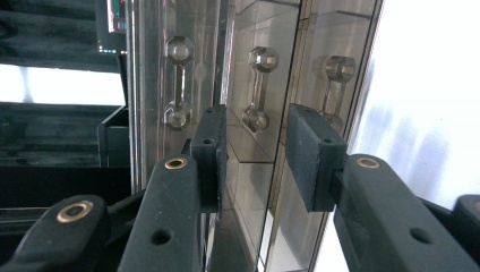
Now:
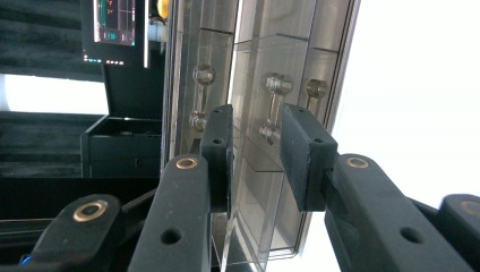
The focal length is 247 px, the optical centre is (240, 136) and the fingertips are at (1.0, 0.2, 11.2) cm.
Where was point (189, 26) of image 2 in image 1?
out of view
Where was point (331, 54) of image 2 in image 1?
[360, 21]
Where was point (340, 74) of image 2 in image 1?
[372, 47]
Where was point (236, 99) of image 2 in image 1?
[224, 83]
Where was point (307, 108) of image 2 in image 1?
[324, 98]
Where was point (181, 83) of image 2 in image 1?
[149, 63]
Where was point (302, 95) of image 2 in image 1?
[320, 79]
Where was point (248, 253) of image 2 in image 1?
out of view
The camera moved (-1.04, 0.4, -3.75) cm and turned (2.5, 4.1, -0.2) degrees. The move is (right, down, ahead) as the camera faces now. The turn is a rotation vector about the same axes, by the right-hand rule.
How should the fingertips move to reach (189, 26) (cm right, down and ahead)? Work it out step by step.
In image 1: out of view, so can't triangulate
Estimated depth ≈ 12.7 cm
Right of the camera = (x - centre x) * depth / focal length = (189 - 240) * 12.7 / 247 = -2.6 cm
Down from the camera = (y - centre y) * depth / focal length = (26 - 136) * 12.7 / 247 = -5.7 cm
Offset = (right, down, depth) - fingertips = (-2.6, -5.7, 12.7) - (1.0, 0.2, 11.2) = (-3.6, -5.9, 1.5) cm
Would closing now pinch that exact spot? no
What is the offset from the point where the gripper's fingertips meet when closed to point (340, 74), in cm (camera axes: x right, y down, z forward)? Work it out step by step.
In image 1: (372, 47)
Lens distortion: small
With the camera's turn undone = (372, 47) rotated by (-2.5, -4.1, 0.2) degrees = (349, 62)
Disparity in y = 62 - 74 = -12 px
Pixels from centre = 62 - 136 = -74 px
Depth = (focal length * move down - pixels from centre * move ahead) / disparity = (247 * 0.4 - (-74) * (-3.75)) / (-12) = (98.8 - 277.5) / (-12) = -178.7 / (-12) = 14.9 cm
Right of the camera = (x - centre x) * depth / focal length = (340 - 240) * 14.9 / 247 = 6.0 cm
Down from the camera = (y - centre y) * depth / focal length = (74 - 136) * 14.9 / 247 = -3.7 cm
Offset = (right, down, depth) - fingertips = (6.0, -3.7, 14.9) - (1.0, 0.2, 11.2) = (5.0, -3.9, 3.7) cm
Would closing now pinch that exact spot? no
